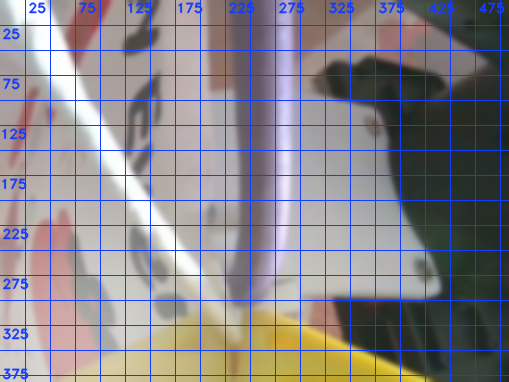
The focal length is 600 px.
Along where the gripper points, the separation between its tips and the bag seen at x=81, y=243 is 0.05 m.
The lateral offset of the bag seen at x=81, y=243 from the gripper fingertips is 0.04 m to the left.
